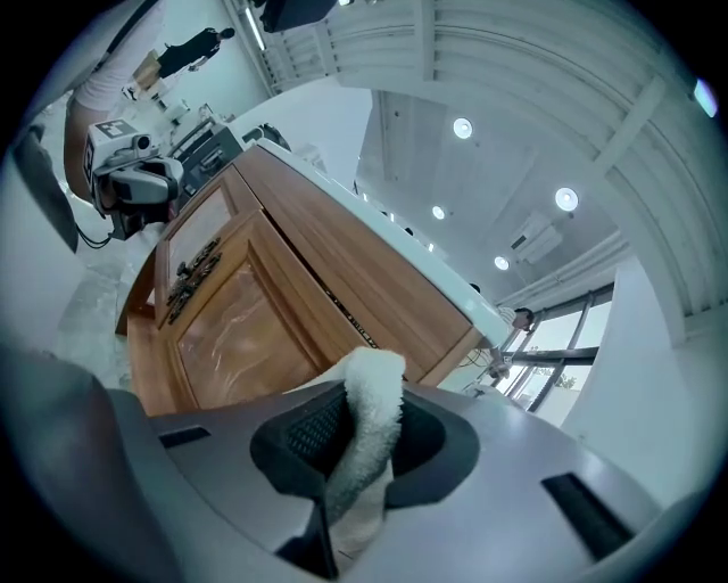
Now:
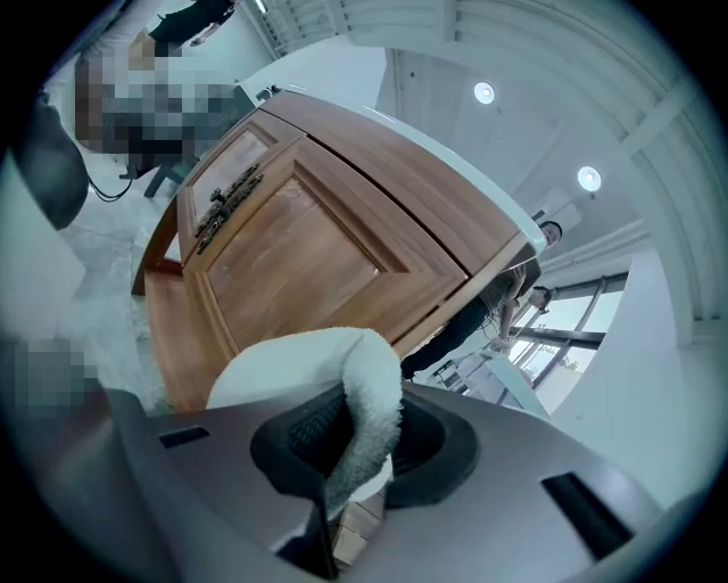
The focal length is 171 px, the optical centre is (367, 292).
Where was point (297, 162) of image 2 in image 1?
[250, 243]
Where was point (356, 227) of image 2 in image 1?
[297, 328]
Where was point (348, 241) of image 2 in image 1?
[291, 342]
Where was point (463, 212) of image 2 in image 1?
[406, 311]
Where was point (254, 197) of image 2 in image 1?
[214, 276]
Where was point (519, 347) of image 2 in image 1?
[513, 373]
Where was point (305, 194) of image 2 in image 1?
[255, 282]
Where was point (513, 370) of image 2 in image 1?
[507, 400]
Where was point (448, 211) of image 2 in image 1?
[389, 311]
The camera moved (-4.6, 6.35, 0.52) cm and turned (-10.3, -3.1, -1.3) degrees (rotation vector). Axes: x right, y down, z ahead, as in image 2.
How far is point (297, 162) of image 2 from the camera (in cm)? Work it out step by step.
Same point in image 1: (250, 243)
Lens distortion: too large to triangulate
Depth ~ 17.3 cm
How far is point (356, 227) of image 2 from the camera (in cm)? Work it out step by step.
Same point in image 1: (297, 328)
Lens distortion: small
Without the rotation = (297, 328) rotated by (10.3, 3.1, 1.3) degrees = (308, 295)
Shift in y = 295 - 227 = 68 px
Pixels from centre = 295 - 292 = 3 px
Depth = (focal length * move down - pixels from centre * move ahead) / shift = (171 * 6.35 - 3 * 0.52) / 68 = (1085.85 - 1.56) / 68 = 1084.29 / 68 = 15.9 cm
